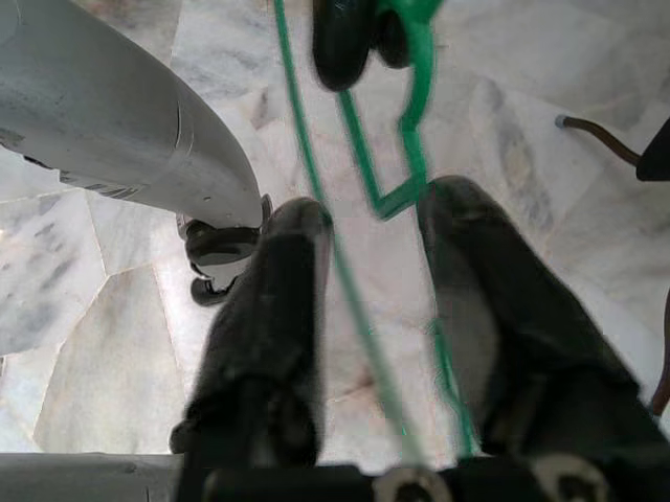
- Please report the distance between the lens and point (81, 332). Roughly is fine.
- about 30 in
- Please report the distance between the lens and point (42, 418). Roughly is fine.
- about 28 in
- Please report the distance between the lens and point (612, 226). Roughly is fine.
- about 34 in
- Please report the distance between the lens and point (239, 155). Roughly is fine.
- about 13 in
- Please report the distance between the lens and point (587, 478). Roughly is fine.
- about 2 in
